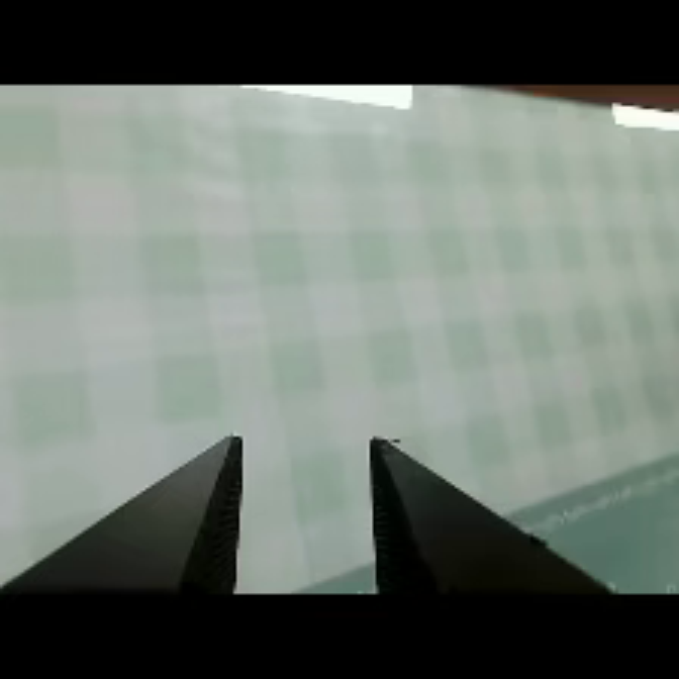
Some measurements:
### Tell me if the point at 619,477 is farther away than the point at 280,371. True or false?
true

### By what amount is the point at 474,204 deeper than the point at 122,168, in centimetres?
around 15.7 cm

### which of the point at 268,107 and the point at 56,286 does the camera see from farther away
the point at 268,107

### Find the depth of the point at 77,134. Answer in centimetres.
around 41.6 cm

